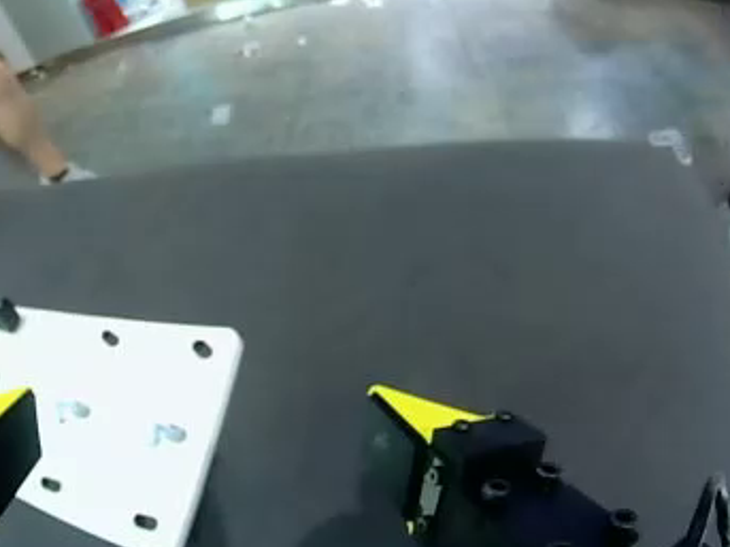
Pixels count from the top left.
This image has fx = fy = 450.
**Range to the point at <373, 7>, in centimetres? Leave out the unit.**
227.6

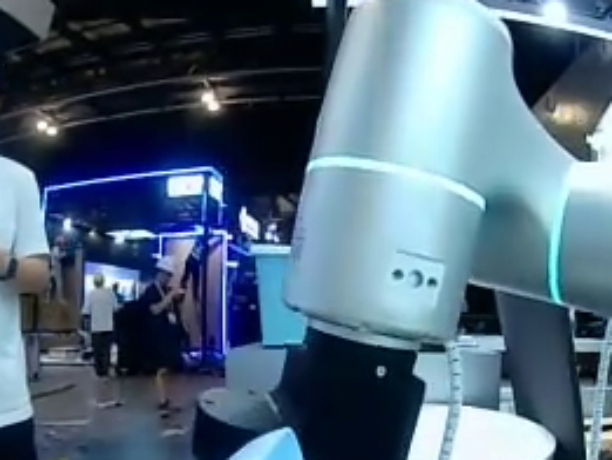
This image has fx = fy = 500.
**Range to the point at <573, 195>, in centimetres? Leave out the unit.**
25.4

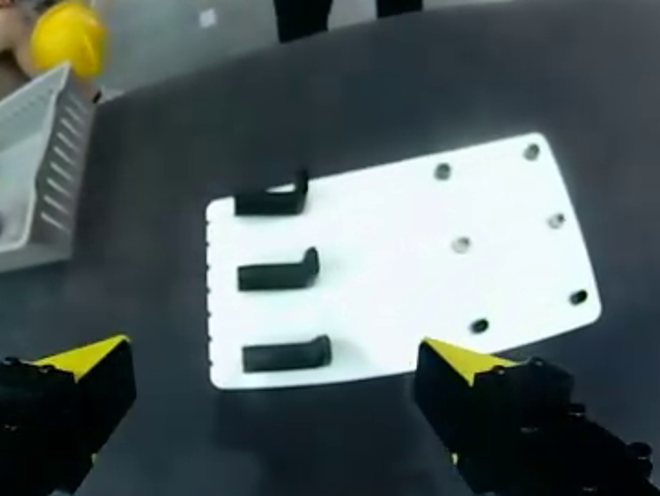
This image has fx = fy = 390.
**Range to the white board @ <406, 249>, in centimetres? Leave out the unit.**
28.3

